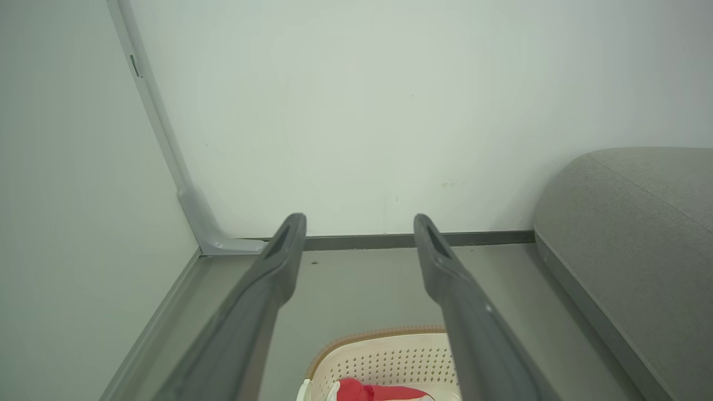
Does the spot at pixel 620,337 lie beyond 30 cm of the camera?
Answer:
Yep
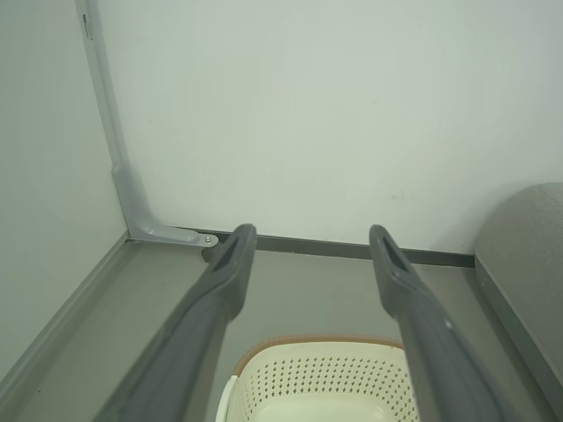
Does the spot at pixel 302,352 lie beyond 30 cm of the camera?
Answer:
Yep
